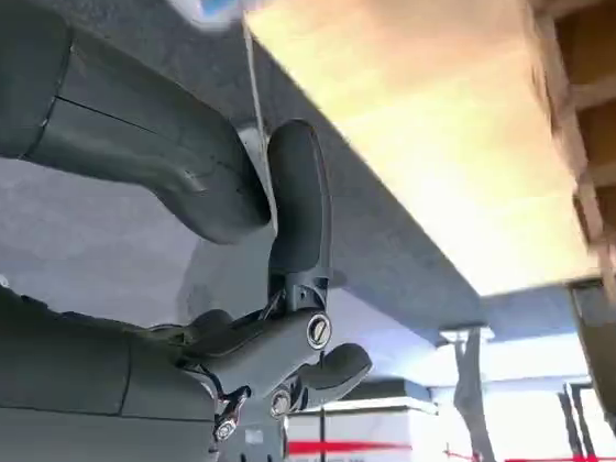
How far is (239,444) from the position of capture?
108.5 centimetres

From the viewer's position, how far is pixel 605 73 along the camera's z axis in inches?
4.82

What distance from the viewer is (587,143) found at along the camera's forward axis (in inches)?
5.62

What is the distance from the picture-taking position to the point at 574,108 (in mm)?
129

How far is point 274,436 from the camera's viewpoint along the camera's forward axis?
3.939 feet

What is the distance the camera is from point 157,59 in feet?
4.101

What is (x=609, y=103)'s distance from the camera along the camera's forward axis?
0.475 ft
